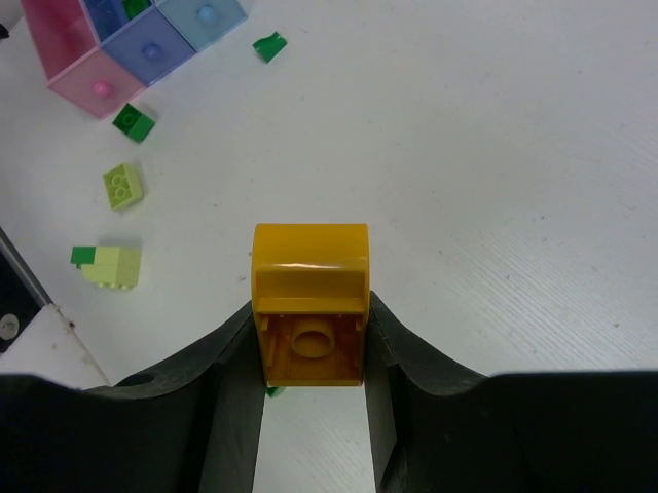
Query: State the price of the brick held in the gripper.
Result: Can't tell from the photo.
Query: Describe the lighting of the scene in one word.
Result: Dim
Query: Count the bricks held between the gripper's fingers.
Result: One brick.
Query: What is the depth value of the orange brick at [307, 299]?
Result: 0.116 m
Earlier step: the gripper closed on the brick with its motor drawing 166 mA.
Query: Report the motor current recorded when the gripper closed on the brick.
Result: The motor drew 166 mA when the gripper closed on the brick.
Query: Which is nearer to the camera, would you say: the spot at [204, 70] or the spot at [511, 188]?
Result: the spot at [511, 188]
